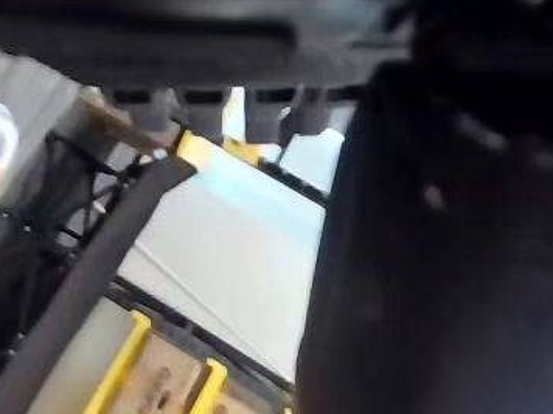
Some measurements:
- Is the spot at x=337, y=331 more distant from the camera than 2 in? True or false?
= true
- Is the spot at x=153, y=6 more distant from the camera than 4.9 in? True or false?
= false
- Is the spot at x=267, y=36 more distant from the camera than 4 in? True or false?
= false
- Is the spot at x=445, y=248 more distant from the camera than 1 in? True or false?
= true
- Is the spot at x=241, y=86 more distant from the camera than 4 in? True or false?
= false
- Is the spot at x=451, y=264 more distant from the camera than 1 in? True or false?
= true
